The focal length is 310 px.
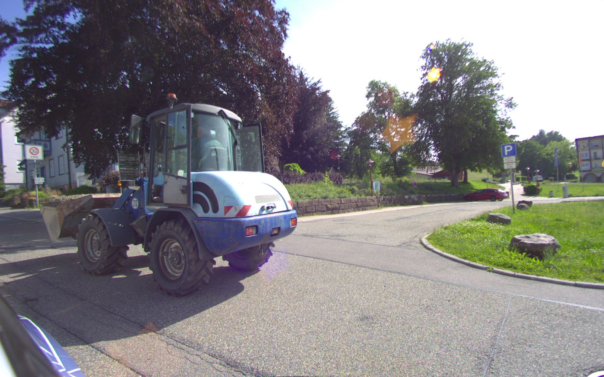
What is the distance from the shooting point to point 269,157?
17.9 feet

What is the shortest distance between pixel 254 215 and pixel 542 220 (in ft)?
34.4

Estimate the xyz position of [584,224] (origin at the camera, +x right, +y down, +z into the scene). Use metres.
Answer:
(8.12, 1.02, 8.87)

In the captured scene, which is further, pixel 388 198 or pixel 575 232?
pixel 388 198

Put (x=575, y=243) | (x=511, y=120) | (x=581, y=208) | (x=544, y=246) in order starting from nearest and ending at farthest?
(x=544, y=246), (x=575, y=243), (x=581, y=208), (x=511, y=120)

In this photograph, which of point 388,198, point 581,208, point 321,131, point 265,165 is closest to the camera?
point 265,165

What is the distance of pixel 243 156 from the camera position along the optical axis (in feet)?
14.6

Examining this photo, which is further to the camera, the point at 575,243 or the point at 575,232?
the point at 575,232

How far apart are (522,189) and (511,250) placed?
206 feet

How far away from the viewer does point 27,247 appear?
7.89 metres

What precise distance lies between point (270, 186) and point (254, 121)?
1698 mm

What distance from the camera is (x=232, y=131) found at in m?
4.75

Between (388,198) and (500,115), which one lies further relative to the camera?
(500,115)

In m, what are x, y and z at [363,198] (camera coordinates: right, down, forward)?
(4.42, 0.72, 21.05)

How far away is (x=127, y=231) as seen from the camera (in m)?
5.09

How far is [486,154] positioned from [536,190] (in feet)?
34.8

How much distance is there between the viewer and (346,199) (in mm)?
19577

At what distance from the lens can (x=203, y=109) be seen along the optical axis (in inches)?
164

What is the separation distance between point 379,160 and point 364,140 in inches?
518

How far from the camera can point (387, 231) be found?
9.71 metres

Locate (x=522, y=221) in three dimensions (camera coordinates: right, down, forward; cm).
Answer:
(687, 103, 958)

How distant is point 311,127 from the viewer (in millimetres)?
60596

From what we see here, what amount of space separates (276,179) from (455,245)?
4.76m
